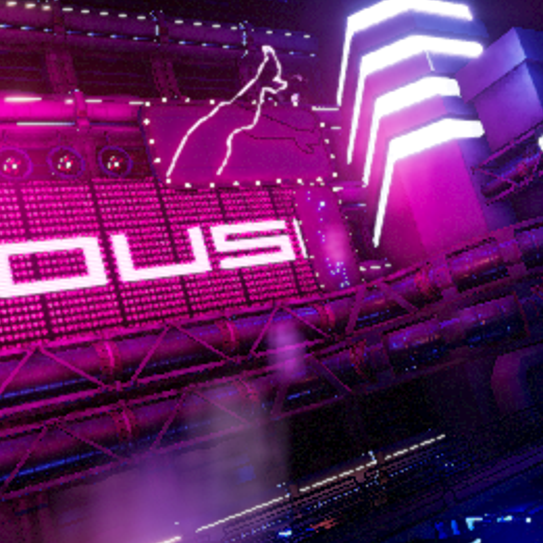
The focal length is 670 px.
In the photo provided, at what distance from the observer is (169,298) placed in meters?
28.0

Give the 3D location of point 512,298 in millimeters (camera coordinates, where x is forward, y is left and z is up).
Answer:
(23674, -8844, -1013)

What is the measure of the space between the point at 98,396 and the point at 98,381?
1.57 m

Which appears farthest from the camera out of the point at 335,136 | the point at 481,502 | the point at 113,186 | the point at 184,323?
the point at 335,136

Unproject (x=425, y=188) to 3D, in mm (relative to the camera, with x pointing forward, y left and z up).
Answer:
(33998, -8035, 4241)

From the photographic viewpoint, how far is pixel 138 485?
26735 mm

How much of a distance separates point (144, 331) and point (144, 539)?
7.82 m

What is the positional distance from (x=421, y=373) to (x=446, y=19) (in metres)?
22.6

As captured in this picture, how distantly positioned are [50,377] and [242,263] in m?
10.2

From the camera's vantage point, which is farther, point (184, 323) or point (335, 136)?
point (335, 136)

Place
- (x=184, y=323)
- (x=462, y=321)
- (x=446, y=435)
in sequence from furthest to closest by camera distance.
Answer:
(x=446, y=435), (x=184, y=323), (x=462, y=321)

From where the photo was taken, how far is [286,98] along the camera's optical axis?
37810 mm

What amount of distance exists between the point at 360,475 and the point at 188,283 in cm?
1192

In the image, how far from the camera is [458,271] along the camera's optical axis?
90.9ft

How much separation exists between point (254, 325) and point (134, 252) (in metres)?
5.80

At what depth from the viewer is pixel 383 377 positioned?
955 inches

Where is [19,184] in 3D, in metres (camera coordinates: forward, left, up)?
(26.56, 9.62, 3.33)

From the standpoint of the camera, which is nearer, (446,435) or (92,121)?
(92,121)

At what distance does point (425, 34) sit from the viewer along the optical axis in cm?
3602

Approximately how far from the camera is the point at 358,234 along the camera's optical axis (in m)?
37.0

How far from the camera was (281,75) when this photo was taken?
3824cm

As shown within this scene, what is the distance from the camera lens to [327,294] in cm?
3020
